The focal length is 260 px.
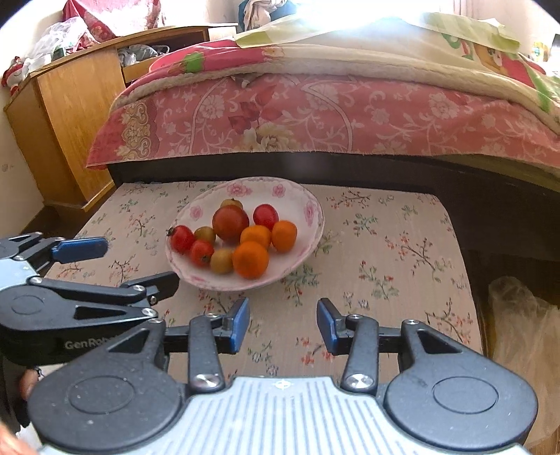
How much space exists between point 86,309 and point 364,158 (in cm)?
33.8

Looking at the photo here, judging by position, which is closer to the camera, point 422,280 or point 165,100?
point 422,280

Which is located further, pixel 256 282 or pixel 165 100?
pixel 165 100

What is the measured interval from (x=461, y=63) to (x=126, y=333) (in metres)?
0.506

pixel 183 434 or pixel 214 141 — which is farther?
pixel 214 141

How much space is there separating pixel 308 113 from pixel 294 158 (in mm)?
66

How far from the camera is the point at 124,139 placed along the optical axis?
15.65 inches

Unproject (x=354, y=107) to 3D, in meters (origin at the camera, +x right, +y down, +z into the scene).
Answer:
(0.091, -0.171, 0.291)

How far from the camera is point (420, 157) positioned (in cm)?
30.4

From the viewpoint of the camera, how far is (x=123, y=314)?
4.18 inches

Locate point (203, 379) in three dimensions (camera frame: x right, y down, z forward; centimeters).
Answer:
(-2.0, 3.4, 5.8)

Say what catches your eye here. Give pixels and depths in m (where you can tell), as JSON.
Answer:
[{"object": "white bowl", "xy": [306, 207], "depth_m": 0.302}, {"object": "large red tomato", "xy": [230, 223], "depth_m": 0.281}, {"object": "plastic bag", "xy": [517, 315]}, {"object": "wooden nightstand", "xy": [70, 116]}]

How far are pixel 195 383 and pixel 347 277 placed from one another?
0.218m

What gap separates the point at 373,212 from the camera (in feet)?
1.031

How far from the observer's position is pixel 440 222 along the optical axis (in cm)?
28.5

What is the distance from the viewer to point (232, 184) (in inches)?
13.52

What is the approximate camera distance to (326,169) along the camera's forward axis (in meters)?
0.350

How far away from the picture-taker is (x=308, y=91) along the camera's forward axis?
0.970 feet
